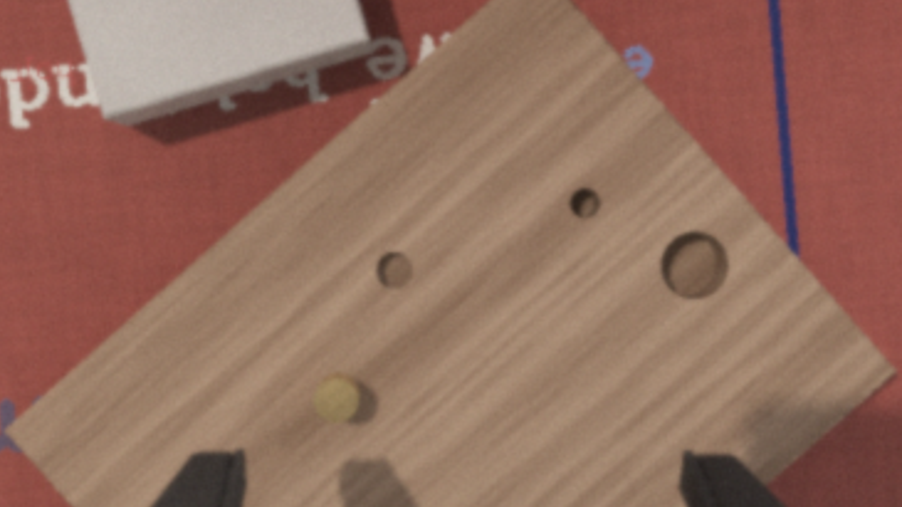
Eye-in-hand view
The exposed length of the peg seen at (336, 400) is 0.7 centimetres.
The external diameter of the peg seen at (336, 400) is 0.7 centimetres.
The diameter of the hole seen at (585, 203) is 0.5 centimetres.
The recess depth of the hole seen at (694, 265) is 0.8 centimetres.
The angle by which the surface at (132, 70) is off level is 0 degrees.
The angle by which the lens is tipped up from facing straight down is 4 degrees.
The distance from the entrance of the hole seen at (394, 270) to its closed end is 0.3 centimetres.
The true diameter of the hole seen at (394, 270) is 0.6 centimetres.
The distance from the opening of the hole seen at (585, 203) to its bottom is 0.6 centimetres.
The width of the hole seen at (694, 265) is 1.1 centimetres.
